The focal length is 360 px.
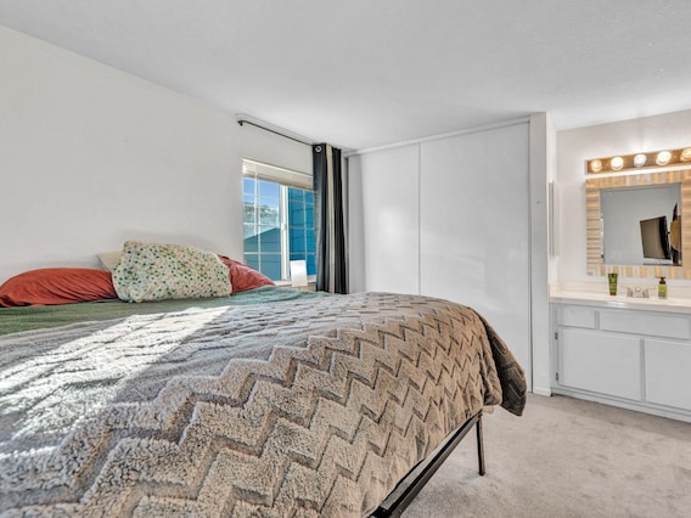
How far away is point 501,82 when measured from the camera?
2.41 meters

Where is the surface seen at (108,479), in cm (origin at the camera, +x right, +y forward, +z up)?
(-32, 48, -30)

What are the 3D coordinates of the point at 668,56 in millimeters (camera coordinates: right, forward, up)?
(1883, 2043, 1180)

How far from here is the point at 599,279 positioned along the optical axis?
3.22m

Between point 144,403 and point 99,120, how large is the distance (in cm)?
229

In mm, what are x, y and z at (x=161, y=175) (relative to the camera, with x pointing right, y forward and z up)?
(-1296, 2535, 588)

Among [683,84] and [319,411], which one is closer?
[319,411]

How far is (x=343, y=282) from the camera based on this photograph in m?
3.98

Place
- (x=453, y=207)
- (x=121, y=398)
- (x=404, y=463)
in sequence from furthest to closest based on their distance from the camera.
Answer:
(x=453, y=207)
(x=404, y=463)
(x=121, y=398)

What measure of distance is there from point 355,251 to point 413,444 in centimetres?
321

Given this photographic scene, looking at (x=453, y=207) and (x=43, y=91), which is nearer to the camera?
(x=43, y=91)

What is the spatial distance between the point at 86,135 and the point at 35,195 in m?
0.46

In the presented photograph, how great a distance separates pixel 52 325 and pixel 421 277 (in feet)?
9.97

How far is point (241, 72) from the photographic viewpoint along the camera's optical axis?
229cm

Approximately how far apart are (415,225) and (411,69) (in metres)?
1.73

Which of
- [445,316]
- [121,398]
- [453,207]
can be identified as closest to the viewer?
[121,398]

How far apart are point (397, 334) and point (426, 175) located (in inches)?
110

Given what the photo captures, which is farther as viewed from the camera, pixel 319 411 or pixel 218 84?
pixel 218 84

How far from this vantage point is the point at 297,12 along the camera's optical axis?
172cm

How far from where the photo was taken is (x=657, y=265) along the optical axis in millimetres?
2971

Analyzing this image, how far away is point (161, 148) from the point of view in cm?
254

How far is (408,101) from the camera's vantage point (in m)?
2.74

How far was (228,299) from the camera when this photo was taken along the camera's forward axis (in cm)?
198
